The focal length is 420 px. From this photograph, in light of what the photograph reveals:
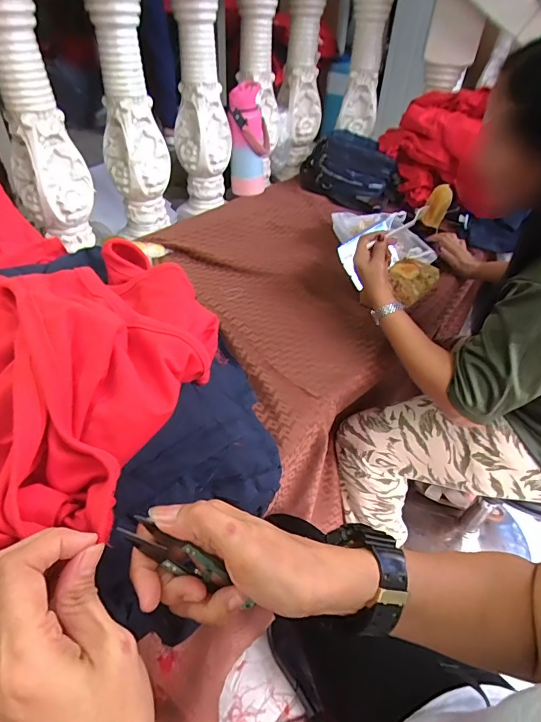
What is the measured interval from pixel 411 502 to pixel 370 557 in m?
1.031

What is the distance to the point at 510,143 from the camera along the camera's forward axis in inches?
24.97

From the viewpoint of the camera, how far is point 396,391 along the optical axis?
1004 millimetres

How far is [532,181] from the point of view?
0.799 metres

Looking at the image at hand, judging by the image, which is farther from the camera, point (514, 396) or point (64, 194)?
point (64, 194)

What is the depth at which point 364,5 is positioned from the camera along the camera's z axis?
127.0cm

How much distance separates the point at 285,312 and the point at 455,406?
1.179 feet

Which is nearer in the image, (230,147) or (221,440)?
(221,440)

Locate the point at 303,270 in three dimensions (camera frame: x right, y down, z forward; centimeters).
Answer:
(7.5, -20.6, 95.9)

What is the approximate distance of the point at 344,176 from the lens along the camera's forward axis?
1.155 m

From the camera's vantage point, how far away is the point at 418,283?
0.901 metres

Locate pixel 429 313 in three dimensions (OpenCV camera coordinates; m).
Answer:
(0.351, -0.104, 0.925)

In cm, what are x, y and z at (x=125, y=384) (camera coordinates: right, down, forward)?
(-10.3, 1.7, 29.7)

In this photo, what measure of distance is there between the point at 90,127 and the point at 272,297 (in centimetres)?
202.0

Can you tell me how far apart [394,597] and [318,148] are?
48.39 inches

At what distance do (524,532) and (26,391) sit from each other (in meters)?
1.350

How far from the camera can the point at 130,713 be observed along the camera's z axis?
0.196m

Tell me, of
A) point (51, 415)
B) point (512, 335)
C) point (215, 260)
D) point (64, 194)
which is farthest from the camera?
point (215, 260)

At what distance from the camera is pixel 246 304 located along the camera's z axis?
85.9 centimetres

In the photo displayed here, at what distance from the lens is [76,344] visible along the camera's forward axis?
28.9 centimetres

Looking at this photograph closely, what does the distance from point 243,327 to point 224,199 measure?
1.830 feet

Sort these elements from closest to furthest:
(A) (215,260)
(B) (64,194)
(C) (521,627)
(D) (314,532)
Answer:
1. (C) (521,627)
2. (D) (314,532)
3. (B) (64,194)
4. (A) (215,260)

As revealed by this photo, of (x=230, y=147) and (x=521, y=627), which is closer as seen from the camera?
(x=521, y=627)
